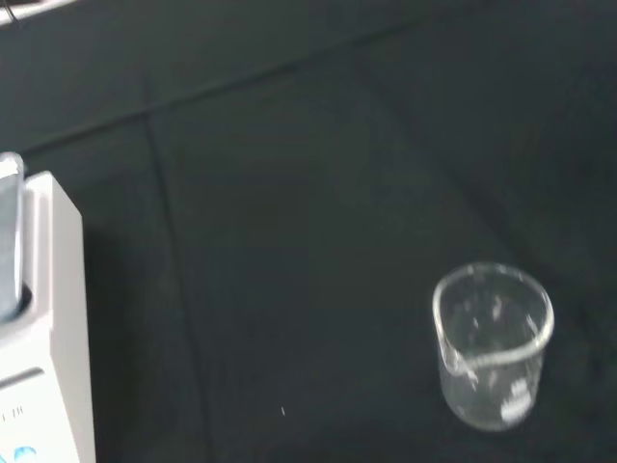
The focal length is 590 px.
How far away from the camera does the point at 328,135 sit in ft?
1.684

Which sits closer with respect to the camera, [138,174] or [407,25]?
[138,174]

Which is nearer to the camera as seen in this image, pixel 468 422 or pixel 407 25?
pixel 468 422

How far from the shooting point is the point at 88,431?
34.8 cm

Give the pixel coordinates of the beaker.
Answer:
(493, 344)

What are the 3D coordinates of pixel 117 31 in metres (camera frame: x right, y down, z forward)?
(-0.233, -0.241, 0.712)

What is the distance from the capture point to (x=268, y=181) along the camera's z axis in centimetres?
48.4

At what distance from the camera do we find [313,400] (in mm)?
346

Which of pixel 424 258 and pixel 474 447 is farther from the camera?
pixel 424 258

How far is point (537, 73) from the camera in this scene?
0.527 meters

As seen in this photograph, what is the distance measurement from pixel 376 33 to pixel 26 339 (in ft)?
1.475

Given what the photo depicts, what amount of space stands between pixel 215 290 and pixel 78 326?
0.091 m

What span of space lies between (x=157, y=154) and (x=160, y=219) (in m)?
0.086

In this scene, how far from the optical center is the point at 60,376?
1.107 ft

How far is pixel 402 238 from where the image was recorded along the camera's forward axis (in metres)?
0.420

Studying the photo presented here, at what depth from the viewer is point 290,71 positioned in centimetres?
59.3

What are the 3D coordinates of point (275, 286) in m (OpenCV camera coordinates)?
(-0.025, 0.038, 0.408)

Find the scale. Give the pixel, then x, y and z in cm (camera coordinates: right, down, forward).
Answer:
(39, 328), at (-15.7, 5.6, 34.4)

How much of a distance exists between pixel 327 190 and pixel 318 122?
90 millimetres
